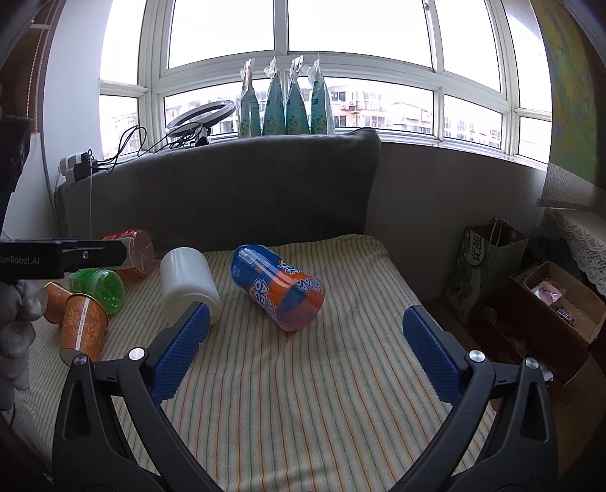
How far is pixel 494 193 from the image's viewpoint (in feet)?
1.480

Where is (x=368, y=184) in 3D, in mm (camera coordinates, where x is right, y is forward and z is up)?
(120, 418, 102)

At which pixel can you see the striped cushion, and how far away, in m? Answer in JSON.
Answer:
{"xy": [303, 397], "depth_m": 0.166}

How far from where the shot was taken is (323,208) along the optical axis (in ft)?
1.418

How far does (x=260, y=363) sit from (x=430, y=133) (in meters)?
1.411

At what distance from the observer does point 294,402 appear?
16.2 centimetres

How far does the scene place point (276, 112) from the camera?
51.0cm

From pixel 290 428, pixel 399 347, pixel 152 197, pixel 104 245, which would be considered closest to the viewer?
pixel 290 428

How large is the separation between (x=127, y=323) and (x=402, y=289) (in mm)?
376

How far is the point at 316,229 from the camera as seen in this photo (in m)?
0.448

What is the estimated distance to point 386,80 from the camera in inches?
37.44

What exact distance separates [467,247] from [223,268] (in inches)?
21.54

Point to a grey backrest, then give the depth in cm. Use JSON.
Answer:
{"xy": [227, 189], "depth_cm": 40.0}

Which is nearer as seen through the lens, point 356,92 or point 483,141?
point 356,92

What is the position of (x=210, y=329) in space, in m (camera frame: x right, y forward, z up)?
(-0.108, 0.241, -0.104)

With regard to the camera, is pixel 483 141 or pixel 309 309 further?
pixel 483 141

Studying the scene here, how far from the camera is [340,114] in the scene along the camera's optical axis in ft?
3.508

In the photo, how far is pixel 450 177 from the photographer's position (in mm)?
427

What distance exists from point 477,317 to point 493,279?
10.0 cm

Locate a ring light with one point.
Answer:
(201, 119)
